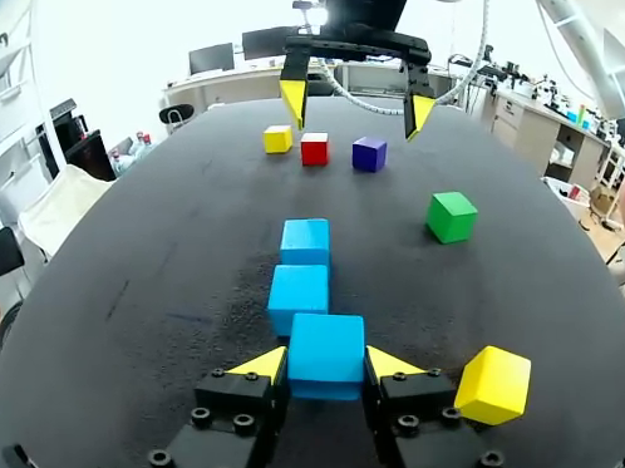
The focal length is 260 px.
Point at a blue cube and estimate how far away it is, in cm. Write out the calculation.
Location: (325, 349)
Opposite edges: (287, 355), (363, 358)
Span in the image = √((363 - 287)² + (358 - 355)²) = 76 px
Physical span ≈ 2.9 cm
Distance from the camera = focal length × physical span / span in the image = 260 × 2.9 / 76 = 9.9 cm
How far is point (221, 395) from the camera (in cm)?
6.7
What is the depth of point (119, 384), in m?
0.115
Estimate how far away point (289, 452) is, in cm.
10.1
